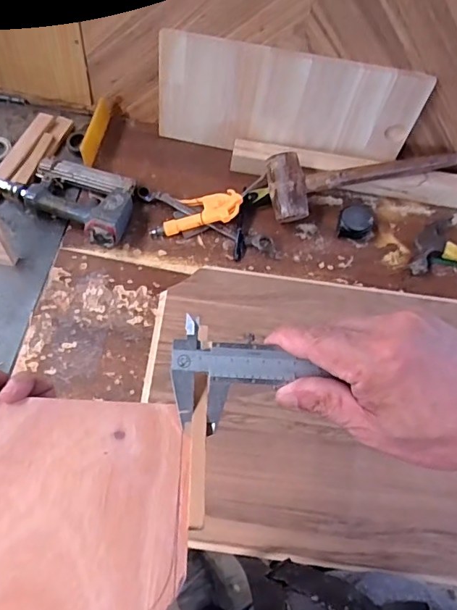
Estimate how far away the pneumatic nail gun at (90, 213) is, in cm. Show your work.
Edges: (28, 186), (130, 220)
Real size ≈ 18.0 cm
Size in pixels = √((130 - 28)² + (220 - 186)²) = 108 px
Focal length ≈ 480 px
Distance = focal length · real size / size in pixels = 480 · 18.0 / 108 = 80.0 cm
